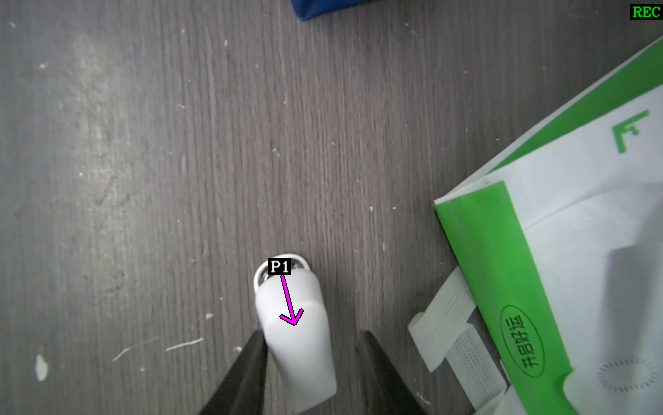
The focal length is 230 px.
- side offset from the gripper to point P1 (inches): left by 0.4
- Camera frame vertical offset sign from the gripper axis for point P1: up
